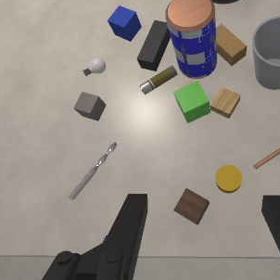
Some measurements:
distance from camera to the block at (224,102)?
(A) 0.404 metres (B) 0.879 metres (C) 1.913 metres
A
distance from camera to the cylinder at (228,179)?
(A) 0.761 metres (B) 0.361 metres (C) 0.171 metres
B
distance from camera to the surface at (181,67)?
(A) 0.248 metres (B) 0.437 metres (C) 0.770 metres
B
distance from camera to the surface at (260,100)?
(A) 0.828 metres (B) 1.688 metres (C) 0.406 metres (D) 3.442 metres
C
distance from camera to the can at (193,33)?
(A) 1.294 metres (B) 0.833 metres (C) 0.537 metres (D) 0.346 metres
D
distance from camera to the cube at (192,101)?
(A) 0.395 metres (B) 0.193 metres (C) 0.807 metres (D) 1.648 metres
A
